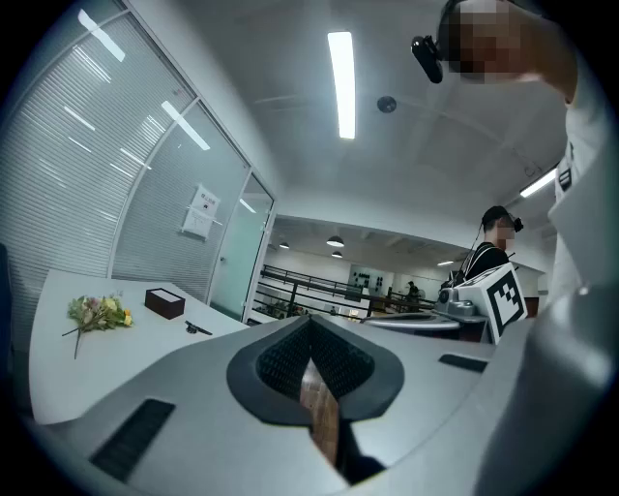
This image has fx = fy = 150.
Please compute the straight-line distance between point 243,293 and point 432,240. Report lengths in metres. Leave out the unit.

3.47

What's the z-distance of point 338,201 from the camera, in metres? Leave out the unit.

2.64

Would point 246,173 be farther from the viewpoint than point 432,240? (yes/no)

No.

6.1 m: is point 393,165 farther than that from the camera? (yes/no)

No.

Ranking point 180,198 and point 375,128 by distance from the camera, which comes out farther?

point 375,128

How far is it from point 180,198 over to point 375,128, in metres? Leave out the unit.

2.82

